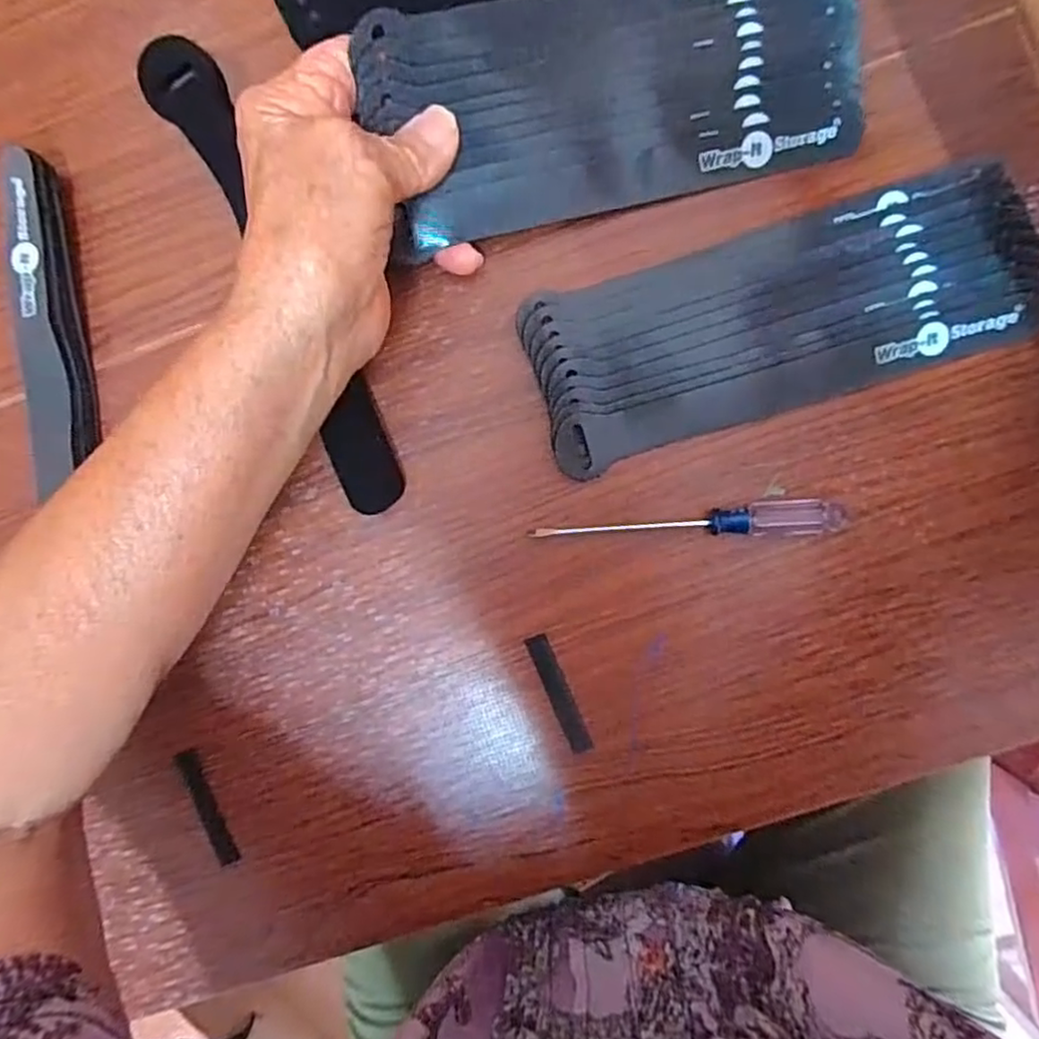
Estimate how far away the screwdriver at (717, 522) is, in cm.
27.7
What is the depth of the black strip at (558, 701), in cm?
28.8
